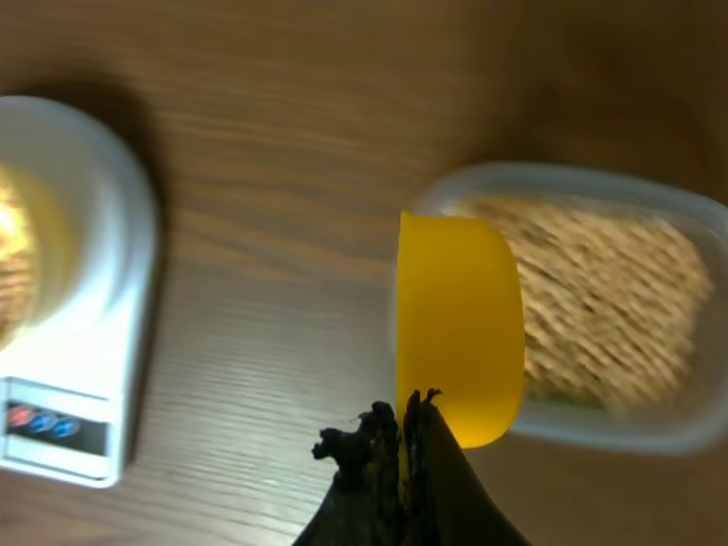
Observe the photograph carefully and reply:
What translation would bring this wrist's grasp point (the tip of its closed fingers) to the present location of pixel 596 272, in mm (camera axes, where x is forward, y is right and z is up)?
(146, 113, 35)

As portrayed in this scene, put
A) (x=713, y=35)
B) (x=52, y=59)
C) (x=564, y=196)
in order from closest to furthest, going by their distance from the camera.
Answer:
(x=564, y=196) → (x=713, y=35) → (x=52, y=59)

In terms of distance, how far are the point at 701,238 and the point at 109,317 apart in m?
0.312

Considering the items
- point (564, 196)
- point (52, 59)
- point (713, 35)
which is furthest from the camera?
point (52, 59)

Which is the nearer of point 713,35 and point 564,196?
point 564,196

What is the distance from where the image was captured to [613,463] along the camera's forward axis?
0.291 meters

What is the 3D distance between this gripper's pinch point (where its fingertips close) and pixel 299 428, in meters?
0.225

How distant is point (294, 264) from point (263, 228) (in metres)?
0.029

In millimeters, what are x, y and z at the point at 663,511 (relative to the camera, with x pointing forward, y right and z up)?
(291, 184, -146)

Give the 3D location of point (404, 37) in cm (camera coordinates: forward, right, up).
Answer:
(28.0, 2.3, 13.6)

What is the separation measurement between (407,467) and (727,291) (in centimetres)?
22.0

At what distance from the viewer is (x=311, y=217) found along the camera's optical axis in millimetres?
295

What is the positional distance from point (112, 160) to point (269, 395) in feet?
0.528

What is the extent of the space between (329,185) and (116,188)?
0.115 m

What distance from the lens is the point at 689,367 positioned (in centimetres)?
23.7

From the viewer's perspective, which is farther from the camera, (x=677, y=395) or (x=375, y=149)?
(x=375, y=149)

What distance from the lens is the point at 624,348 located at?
0.241 m

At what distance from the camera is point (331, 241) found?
0.295 metres

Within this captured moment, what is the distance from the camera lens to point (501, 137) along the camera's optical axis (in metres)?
0.280

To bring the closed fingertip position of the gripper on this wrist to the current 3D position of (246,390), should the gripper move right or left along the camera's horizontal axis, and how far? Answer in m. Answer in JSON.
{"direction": "left", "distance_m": 0.077}

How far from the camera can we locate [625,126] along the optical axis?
10.76 inches

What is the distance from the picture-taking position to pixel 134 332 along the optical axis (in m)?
0.290

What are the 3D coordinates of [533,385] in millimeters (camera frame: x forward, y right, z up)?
(238, 83, -55)

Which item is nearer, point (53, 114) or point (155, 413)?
point (53, 114)

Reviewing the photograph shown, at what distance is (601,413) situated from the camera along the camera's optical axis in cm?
23.3

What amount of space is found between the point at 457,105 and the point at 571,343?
14.6cm

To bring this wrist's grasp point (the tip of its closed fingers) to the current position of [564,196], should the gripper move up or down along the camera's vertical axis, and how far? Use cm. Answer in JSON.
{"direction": "up", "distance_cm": 6.9}
